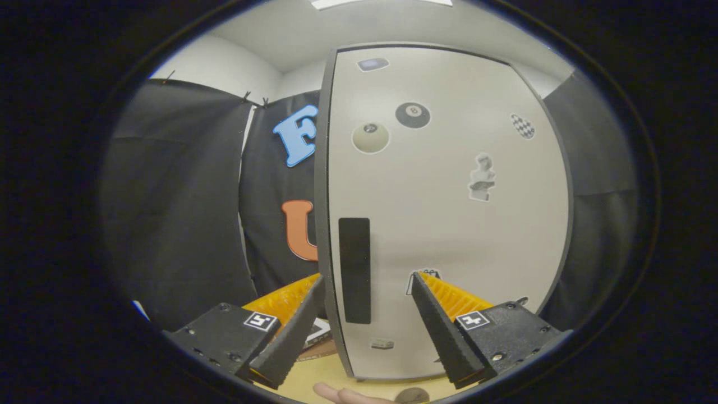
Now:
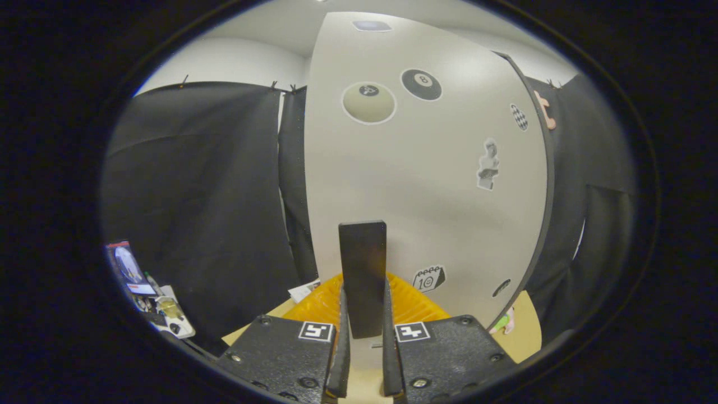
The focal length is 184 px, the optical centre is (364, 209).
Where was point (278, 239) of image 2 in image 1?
[243, 269]
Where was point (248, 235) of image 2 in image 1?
[213, 262]
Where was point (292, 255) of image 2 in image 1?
[258, 286]
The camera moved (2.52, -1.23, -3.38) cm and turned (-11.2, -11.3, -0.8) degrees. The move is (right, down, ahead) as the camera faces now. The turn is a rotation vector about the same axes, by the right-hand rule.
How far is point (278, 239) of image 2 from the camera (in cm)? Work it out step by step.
In image 1: (243, 269)
Lens distortion: too large to triangulate
Depth by eye ≈ 115.3 cm
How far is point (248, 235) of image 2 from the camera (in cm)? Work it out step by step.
In image 1: (213, 262)
Lens distortion: too large to triangulate
Depth by eye ≈ 95.6 cm
